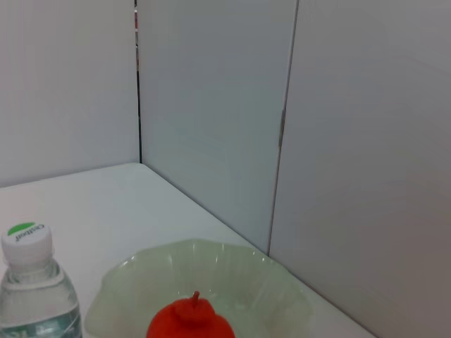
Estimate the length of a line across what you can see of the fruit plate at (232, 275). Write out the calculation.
Physical size ≈ 21.1 cm
Edges: (100, 288), (302, 288)
Size in the image = 302 - 100 = 202 px
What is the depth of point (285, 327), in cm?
43.3
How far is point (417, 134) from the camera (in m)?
0.388
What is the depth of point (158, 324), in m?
0.399
